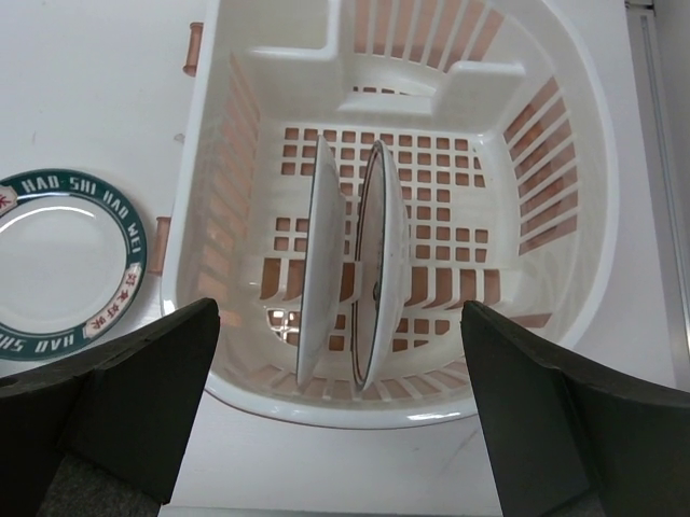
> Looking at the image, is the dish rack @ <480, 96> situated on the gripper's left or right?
Right
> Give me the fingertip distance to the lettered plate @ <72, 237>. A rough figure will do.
429 mm
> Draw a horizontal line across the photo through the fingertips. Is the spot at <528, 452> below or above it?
Below
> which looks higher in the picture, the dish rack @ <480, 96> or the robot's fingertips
The dish rack @ <480, 96>
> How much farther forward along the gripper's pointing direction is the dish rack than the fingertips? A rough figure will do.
323 mm
